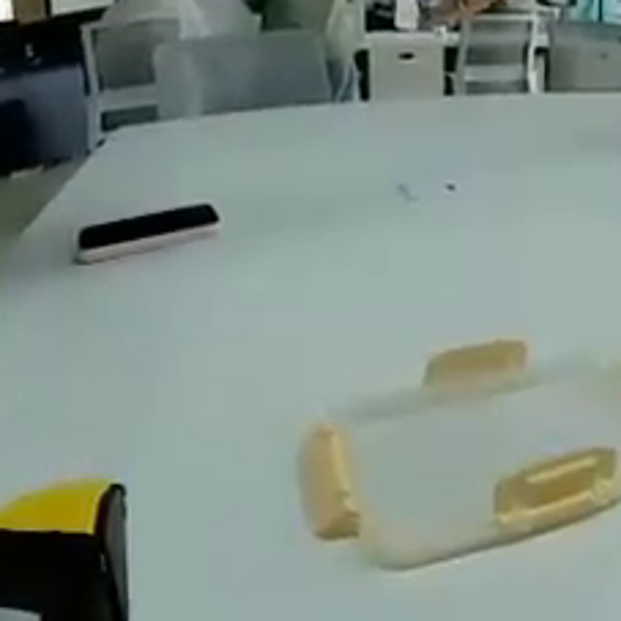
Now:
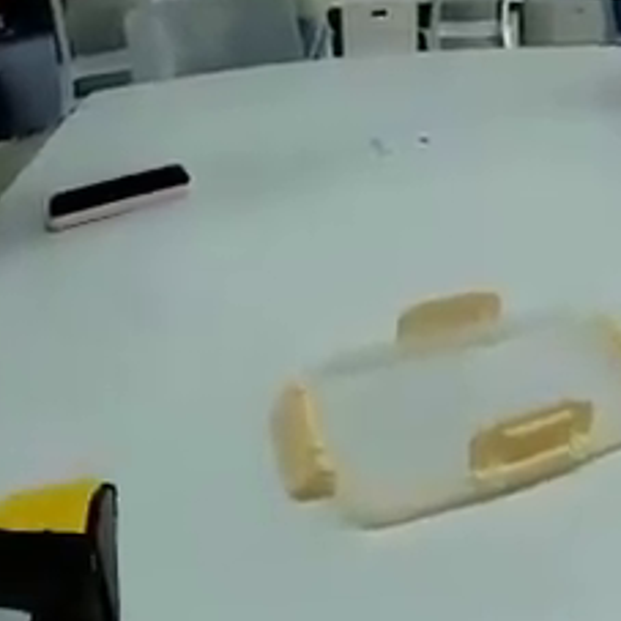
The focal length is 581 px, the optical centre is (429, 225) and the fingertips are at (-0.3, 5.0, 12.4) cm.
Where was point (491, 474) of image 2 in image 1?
[514, 518]
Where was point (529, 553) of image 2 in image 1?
[549, 595]
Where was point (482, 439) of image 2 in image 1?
[506, 484]
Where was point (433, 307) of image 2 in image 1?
[460, 355]
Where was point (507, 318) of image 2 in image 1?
[533, 366]
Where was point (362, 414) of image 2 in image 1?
[389, 458]
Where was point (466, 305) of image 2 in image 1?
[493, 352]
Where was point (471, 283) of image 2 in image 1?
[499, 333]
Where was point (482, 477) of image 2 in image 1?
[506, 521]
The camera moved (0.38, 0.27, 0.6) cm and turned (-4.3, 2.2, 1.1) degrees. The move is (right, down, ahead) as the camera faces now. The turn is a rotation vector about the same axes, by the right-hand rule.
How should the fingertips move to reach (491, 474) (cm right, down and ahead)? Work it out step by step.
Match in image 1: (514, 518)
Lens distortion: too large to triangulate
Depth by eye ≈ 22.8 cm
Right of the camera ≈ 2.6 cm
Down from the camera ≈ 10.5 cm
Offset = (right, down, depth) − fingertips = (2.6, 10.5, 22.8) − (-0.3, 5.0, 12.4) = (2.9, 5.5, 10.4) cm
Is that point where the fingertips would close? no
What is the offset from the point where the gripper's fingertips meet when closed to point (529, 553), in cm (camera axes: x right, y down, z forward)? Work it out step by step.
Match in image 1: (549, 595)
Lens distortion: too large to triangulate
Depth by eye ≈ 20.4 cm
Right of the camera ≈ 4.0 cm
Down from the camera ≈ 13.2 cm
Offset = (right, down, depth) − fingertips = (4.0, 13.2, 20.4) − (-0.3, 5.0, 12.4) = (4.3, 8.2, 8.0) cm
Is that point where the fingertips would close? no
